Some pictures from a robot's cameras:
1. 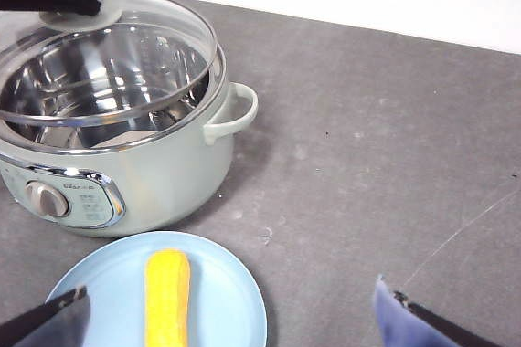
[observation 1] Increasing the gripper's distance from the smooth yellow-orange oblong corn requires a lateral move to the right.
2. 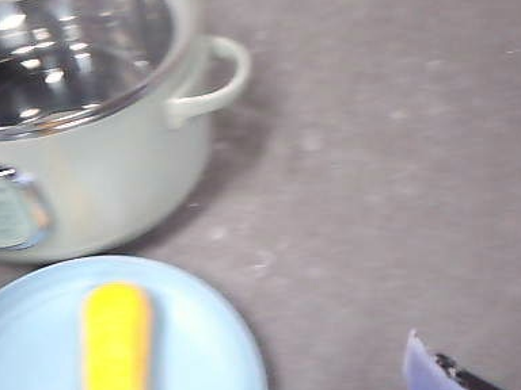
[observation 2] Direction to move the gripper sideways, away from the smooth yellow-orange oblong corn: right.
